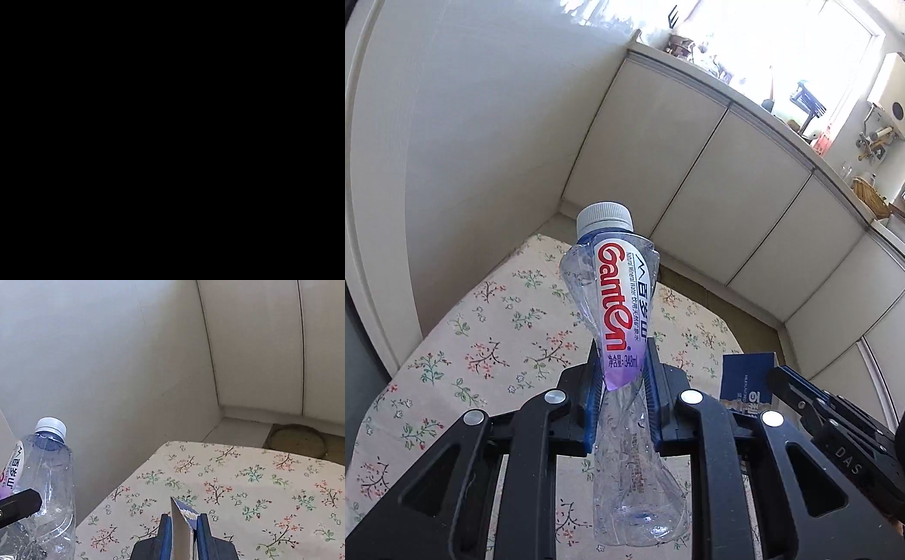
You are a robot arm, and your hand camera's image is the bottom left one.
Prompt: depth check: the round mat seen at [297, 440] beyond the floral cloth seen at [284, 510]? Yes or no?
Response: Yes

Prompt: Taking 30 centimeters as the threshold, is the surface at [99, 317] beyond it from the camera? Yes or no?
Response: Yes

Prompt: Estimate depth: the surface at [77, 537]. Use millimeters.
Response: Approximately 357 millimeters

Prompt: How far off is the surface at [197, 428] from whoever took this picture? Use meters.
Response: Approximately 0.978 meters

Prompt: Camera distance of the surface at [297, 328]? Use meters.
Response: Approximately 0.718 meters

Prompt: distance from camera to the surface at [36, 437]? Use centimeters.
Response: Approximately 17.6 centimeters

